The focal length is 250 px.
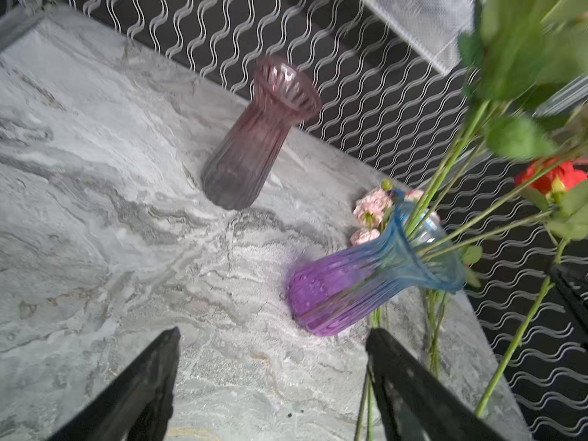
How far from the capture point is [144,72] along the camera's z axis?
46.8 centimetres

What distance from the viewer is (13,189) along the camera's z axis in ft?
0.854

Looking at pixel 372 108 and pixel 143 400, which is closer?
pixel 143 400

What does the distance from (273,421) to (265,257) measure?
20.3 centimetres

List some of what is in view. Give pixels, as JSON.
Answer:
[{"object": "blue-and-purple glass vase", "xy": [367, 282]}, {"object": "red rose", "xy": [552, 177]}, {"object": "empty mauve glass vase", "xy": [257, 133]}]

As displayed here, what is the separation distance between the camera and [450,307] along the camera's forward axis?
68.4 cm

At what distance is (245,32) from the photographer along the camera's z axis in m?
0.540

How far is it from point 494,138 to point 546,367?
28.03 inches

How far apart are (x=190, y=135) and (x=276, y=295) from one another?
32.1cm

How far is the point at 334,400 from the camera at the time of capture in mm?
366

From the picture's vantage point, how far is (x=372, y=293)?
0.301 meters

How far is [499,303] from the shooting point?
74.7 cm

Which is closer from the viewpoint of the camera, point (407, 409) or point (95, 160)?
point (407, 409)

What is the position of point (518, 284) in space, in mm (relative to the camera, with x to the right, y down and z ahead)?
(606, 161, 723)

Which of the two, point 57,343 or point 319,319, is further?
point 319,319

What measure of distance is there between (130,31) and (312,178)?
51.3cm

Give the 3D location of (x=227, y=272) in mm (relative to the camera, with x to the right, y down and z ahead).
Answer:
(-101, 71, 365)

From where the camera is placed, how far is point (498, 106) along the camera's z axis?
0.236 metres
